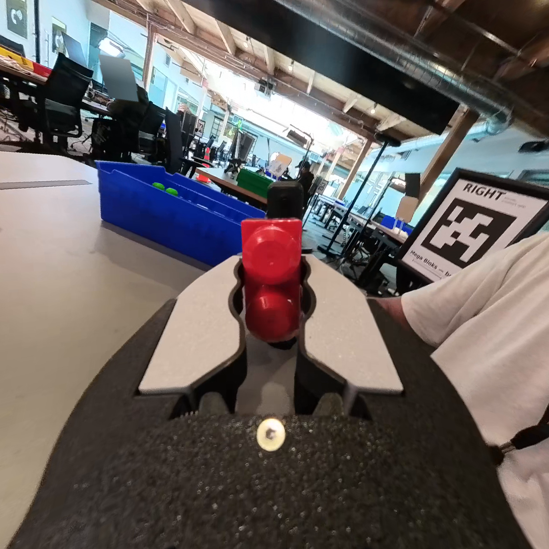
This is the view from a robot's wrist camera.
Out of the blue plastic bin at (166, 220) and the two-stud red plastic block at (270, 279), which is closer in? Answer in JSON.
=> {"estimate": "two-stud red plastic block"}
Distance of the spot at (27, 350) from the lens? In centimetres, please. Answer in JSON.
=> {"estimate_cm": 19}
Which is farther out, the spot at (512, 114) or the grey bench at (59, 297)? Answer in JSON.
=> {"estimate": "spot at (512, 114)"}
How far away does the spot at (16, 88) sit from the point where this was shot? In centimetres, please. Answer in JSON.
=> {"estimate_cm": 197}
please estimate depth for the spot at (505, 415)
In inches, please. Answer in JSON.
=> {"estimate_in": 11}
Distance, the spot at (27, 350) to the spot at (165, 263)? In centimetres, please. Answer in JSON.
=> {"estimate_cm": 22}
